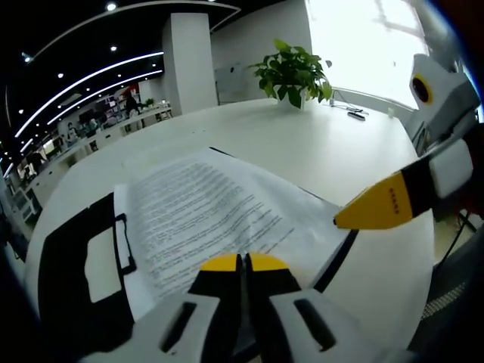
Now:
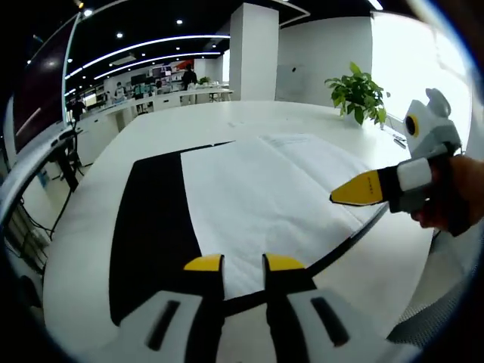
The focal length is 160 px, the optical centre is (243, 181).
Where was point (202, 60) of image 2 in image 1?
[146, 82]
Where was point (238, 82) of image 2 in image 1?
[176, 96]
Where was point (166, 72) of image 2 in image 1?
[111, 103]
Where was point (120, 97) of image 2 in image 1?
[73, 139]
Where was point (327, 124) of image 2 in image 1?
[251, 121]
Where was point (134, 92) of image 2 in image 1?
[86, 130]
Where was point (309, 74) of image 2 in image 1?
[248, 70]
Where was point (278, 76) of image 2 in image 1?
[218, 81]
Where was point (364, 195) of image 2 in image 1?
moved
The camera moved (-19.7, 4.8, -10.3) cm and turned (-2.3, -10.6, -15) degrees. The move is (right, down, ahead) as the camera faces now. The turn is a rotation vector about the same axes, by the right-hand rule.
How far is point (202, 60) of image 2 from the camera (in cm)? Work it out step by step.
Match in image 1: (146, 82)
Lens distortion: too large to triangulate
Depth ~ 511.2 cm
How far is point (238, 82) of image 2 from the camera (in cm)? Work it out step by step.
Match in image 1: (176, 96)
Lens distortion: too large to triangulate
Depth ~ 244.9 cm
